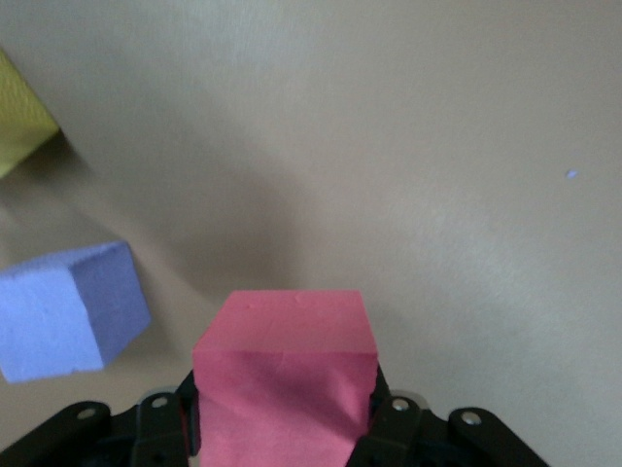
Q: depth from camera for pixel (x=195, y=258)
A: Maybe 25.0 cm.
Q: Is pixel (x=159, y=305) farther from the camera than the loose purple cube at (x=63, y=308), or is it the other way around?
A: I'd go with pixel (x=159, y=305).
Q: Going by depth from the camera, is pixel (x=430, y=283) the nearer one relative to the red cube at (x=285, y=385)? Answer yes or no.
A: No
Q: What's the distance from my viewpoint to pixel (x=540, y=18)?
A: That's 21.2 cm.
Q: How far is pixel (x=549, y=197) from me, looking through this camera?
A: It's about 23.6 cm away.
Q: From the camera's point of view, which is nearer: pixel (x=341, y=353) or pixel (x=152, y=300)?
A: Closer: pixel (x=341, y=353)
Q: So how far is pixel (x=159, y=305) from the loose purple cube at (x=63, y=308)?
A: About 6.7 cm.
